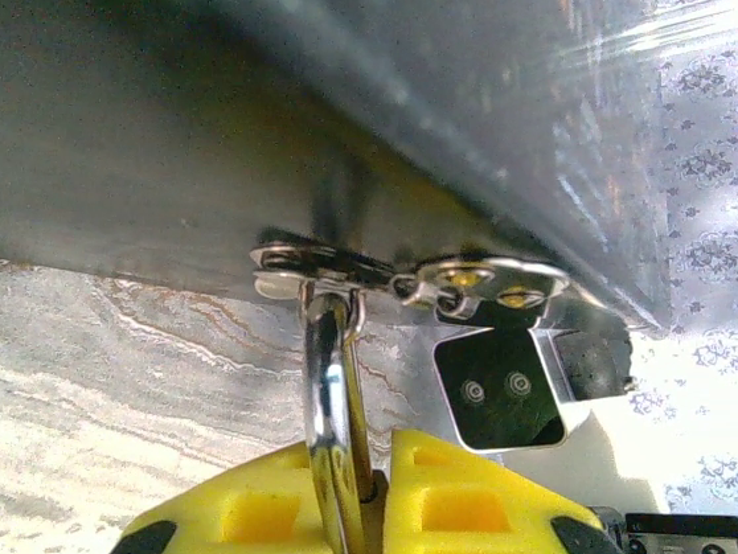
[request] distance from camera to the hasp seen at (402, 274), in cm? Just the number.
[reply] 7.9
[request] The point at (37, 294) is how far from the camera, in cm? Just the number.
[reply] 8.8
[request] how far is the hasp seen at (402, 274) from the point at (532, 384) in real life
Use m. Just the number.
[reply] 0.108
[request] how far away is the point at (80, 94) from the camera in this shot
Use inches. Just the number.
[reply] 1.4
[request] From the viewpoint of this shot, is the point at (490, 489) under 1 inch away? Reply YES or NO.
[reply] NO
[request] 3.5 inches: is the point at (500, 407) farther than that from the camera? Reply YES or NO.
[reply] YES
